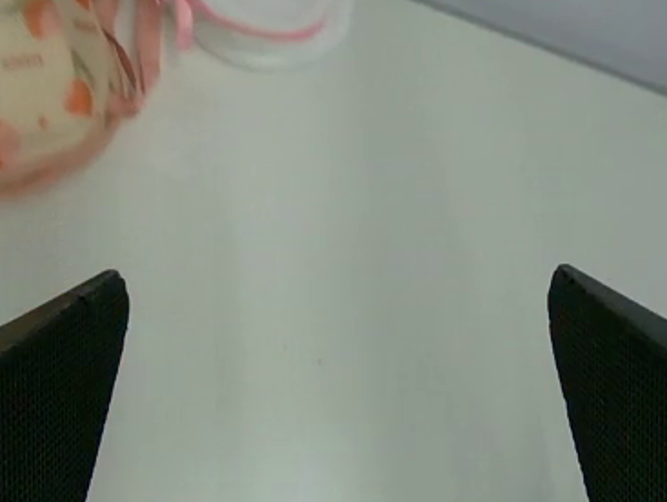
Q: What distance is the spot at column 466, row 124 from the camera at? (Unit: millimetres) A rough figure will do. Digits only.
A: 674
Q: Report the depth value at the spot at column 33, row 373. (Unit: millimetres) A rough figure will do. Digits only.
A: 106
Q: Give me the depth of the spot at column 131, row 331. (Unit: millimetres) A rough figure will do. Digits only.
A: 446
